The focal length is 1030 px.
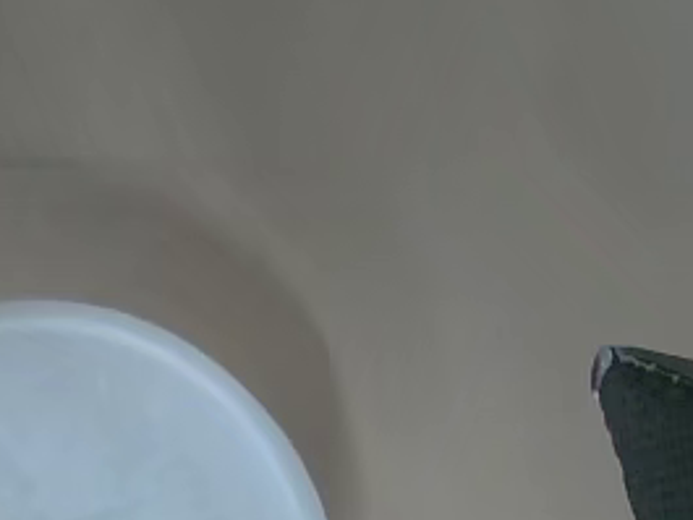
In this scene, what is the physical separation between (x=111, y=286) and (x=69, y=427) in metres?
0.02

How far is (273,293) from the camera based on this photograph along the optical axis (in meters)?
0.12

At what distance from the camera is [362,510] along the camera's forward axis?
0.12m

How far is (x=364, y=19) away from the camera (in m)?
0.12

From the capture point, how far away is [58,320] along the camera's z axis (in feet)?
0.36

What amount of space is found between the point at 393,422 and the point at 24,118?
0.06m

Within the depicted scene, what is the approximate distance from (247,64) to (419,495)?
5.3cm

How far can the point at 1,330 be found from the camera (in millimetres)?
109

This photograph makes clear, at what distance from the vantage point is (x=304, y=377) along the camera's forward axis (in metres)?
0.12

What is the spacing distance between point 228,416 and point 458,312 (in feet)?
0.10

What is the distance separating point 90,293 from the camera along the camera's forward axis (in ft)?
0.38

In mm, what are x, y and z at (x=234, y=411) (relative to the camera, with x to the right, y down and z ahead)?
(-13, 17, 113)

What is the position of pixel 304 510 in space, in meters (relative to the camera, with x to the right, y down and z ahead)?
(-0.005, 0.028, 0.114)

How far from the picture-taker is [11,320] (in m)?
0.11

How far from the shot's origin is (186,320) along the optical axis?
117 millimetres

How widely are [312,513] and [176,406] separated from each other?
1.9 cm

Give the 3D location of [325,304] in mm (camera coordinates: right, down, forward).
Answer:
(-3, 5, 119)

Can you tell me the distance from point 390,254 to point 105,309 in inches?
1.32
